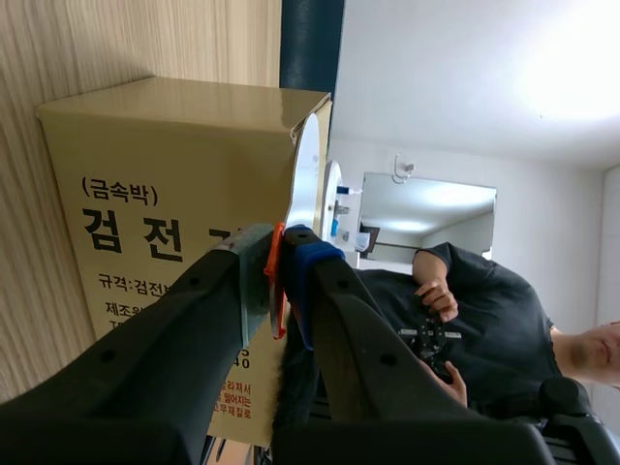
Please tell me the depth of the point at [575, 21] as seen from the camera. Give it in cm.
~132.1 centimetres
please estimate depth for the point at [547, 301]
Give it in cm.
~243.9 centimetres
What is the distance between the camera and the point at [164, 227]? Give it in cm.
~15.4 centimetres
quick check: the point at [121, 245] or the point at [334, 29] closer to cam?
the point at [121, 245]
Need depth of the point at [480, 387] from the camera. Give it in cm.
~97.2 centimetres
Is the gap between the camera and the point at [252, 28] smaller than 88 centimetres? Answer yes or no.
yes
